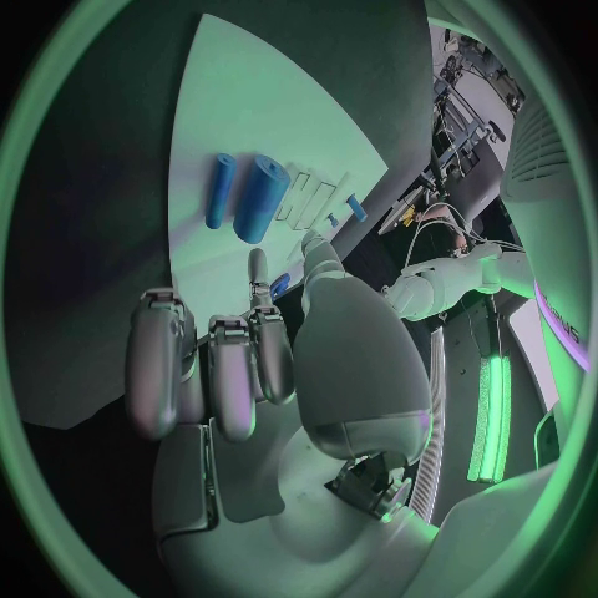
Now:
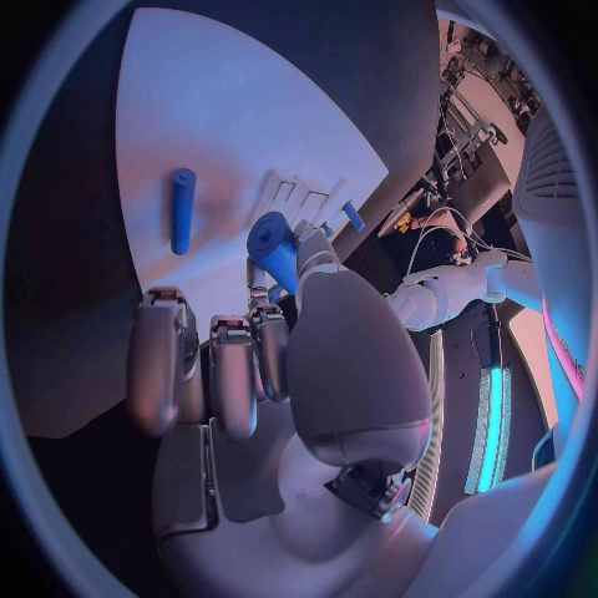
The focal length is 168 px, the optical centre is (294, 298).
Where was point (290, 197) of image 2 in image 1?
[305, 186]
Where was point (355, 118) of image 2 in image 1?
[359, 121]
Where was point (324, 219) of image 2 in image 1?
[331, 210]
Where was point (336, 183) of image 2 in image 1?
[343, 176]
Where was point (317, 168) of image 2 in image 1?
[326, 163]
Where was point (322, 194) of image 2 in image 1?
[330, 186]
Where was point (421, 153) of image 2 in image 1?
[418, 151]
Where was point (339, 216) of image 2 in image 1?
[344, 207]
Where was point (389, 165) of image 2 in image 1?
[388, 162]
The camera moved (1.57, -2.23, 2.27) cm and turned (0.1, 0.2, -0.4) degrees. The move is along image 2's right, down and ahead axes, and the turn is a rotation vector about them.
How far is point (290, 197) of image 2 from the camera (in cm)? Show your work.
Same point in image 1: (305, 186)
Lens distortion: too large to triangulate
Depth by eye ≈ 14.5 cm
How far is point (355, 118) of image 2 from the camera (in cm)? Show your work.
Same point in image 1: (359, 121)
Lens distortion: too large to triangulate
Depth by eye ≈ 12.3 cm
